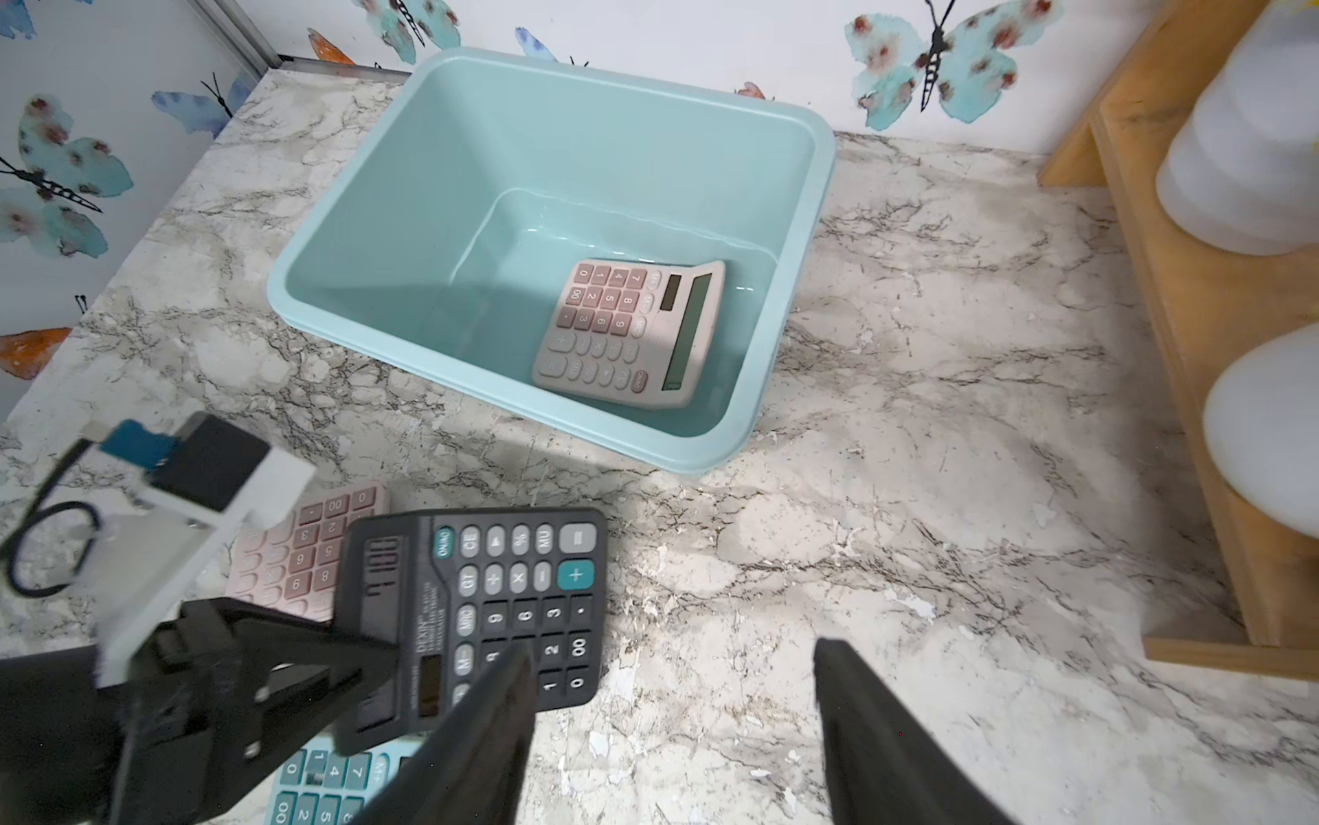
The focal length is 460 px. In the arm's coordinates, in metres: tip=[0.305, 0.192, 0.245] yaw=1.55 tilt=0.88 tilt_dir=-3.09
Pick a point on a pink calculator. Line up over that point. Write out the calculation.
Pink calculator: at (286, 559)
Going straight down, the gripper lands at: (694, 642)
Error right in the image ≈ -0.297 m
Error up in the image ≈ 0.048 m
Image right, in the arm's axes = (cos(yaw), sin(yaw)) = (cos(1.55), sin(1.55)) = (0.021, 1.000)
Image up, in the arm's axes = (-sin(yaw), cos(yaw)) = (-1.000, 0.021)
Move = error right × image right + error up × image up = -0.297 × (0.021, 1.000) + 0.048 × (-1.000, 0.021) = (-0.054, -0.296) m
Goal = tip + move = (0.305, 0.192) + (-0.054, -0.296) = (0.251, -0.104) m
Length of the move = √((-0.054)² + (-0.296)²) = 0.301 m
Lined up before the move (within 0.02 m)? 0.301 ≥ 0.02, so no
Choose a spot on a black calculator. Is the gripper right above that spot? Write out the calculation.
Black calculator: at (455, 582)
Going straight down, the gripper lands at: (694, 642)
Error right in the image ≈ -0.129 m
Error up in the image ≈ 0.028 m
Image right, in the arm's axes = (cos(yaw), sin(yaw)) = (cos(1.55), sin(1.55)) = (0.021, 1.000)
Image up, in the arm's axes = (-sin(yaw), cos(yaw)) = (-1.000, 0.021)
Move = error right × image right + error up × image up = -0.129 × (0.021, 1.000) + 0.028 × (-1.000, 0.021) = (-0.031, -0.128) m
Goal = tip + move = (0.305, 0.192) + (-0.031, -0.128) = (0.274, 0.064) m
Length of the move = √((-0.031)² + (-0.128)²) = 0.132 m
Lined up (within 0.02 m)? 0.132 ≥ 0.02, so no
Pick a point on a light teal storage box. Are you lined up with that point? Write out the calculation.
Light teal storage box: at (524, 167)
Going straight down, the gripper lands at: (694, 642)
Error right in the image ≈ -0.132 m
Error up in the image ≈ 0.330 m
Image right, in the arm's axes = (cos(yaw), sin(yaw)) = (cos(1.55), sin(1.55)) = (0.021, 1.000)
Image up, in the arm's axes = (-sin(yaw), cos(yaw)) = (-1.000, 0.021)
Move = error right × image right + error up × image up = -0.132 × (0.021, 1.000) + 0.330 × (-1.000, 0.021) = (-0.333, -0.125) m
Goal = tip + move = (0.305, 0.192) + (-0.333, -0.125) = (-0.028, 0.067) m
Length of the move = √((-0.333)² + (-0.125)²) = 0.356 m
Lined up (within 0.02 m)? 0.356 ≥ 0.02, so no
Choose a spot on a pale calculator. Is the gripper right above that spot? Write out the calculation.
Pale calculator: at (625, 348)
Going straight down, the gripper lands at: (694, 642)
Error right in the image ≈ -0.049 m
Error up in the image ≈ 0.194 m
Image right, in the arm's axes = (cos(yaw), sin(yaw)) = (cos(1.55), sin(1.55)) = (0.021, 1.000)
Image up, in the arm's axes = (-sin(yaw), cos(yaw)) = (-1.000, 0.021)
Move = error right × image right + error up × image up = -0.049 × (0.021, 1.000) + 0.194 × (-1.000, 0.021) = (-0.195, -0.045) m
Goal = tip + move = (0.305, 0.192) + (-0.195, -0.045) = (0.110, 0.147) m
Length of the move = √((-0.195)² + (-0.045)²) = 0.200 m
Lined up (within 0.02 m)? 0.200 ≥ 0.02, so no
